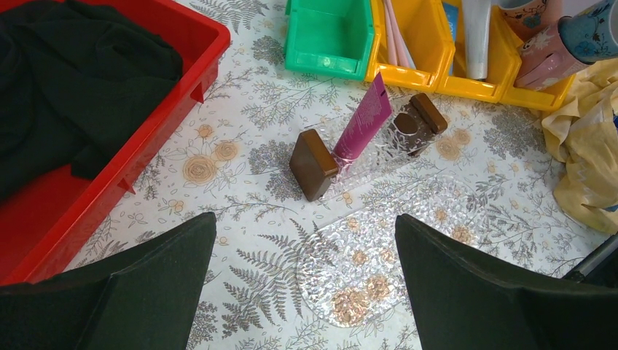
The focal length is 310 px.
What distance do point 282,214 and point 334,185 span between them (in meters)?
0.079

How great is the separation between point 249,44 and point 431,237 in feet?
1.517

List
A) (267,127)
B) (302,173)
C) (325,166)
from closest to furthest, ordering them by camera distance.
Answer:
(325,166)
(302,173)
(267,127)

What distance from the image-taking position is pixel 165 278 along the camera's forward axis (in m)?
0.098

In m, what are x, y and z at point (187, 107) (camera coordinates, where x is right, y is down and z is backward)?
(-0.154, -0.089, -0.390)

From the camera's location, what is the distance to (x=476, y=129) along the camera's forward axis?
51.9 cm

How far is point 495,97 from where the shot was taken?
0.512m

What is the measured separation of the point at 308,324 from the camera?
1.091ft

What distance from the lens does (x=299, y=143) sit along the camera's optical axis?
351 millimetres

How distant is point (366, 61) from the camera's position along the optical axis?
1.502ft

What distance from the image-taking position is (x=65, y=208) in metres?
0.324

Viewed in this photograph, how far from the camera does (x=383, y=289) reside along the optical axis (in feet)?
1.204

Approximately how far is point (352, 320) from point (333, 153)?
7.47 inches

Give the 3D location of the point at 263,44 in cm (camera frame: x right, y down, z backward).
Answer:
(-7.4, -21.0, -49.1)

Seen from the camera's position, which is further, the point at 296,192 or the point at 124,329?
the point at 296,192

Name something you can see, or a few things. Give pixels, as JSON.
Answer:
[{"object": "clear textured tray", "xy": [365, 255]}]

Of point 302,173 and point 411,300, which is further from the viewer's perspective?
point 302,173

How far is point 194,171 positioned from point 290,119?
14.9 cm
